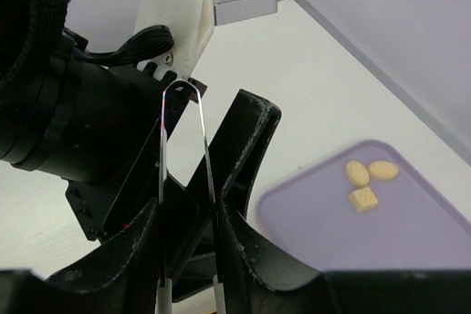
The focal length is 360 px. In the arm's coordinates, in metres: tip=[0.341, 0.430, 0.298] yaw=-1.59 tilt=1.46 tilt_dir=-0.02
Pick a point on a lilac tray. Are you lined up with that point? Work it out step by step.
Lilac tray: pixel (415, 230)
Where the gripper would land if lowered vertically: (189, 211)
Gap right in the picture: about 0.270 m
Gap up in the picture: about 0.100 m (as if seen from straight overhead; perspective puts the point's pixel below the landing spot)
Picture right, in the arm's axes = (cos(yaw), sin(yaw)) = (cos(-1.59), sin(-1.59)) = (-0.019, -1.000)
Picture up, in the arm's axes = (-sin(yaw), cos(yaw)) = (1.000, -0.019)
Move = gap right * picture right + gap up * picture up = 0.270 * (-0.019, -1.000) + 0.100 * (1.000, -0.019) = (0.095, -0.272) m
Target = tip + move = (0.341, 0.430) + (0.095, -0.272) = (0.436, 0.158) m
Length of the move = sqrt(0.095^2 + (-0.272)^2) = 0.288 m
Lined up (within 0.02 m)? 0.288 >= 0.02, so no
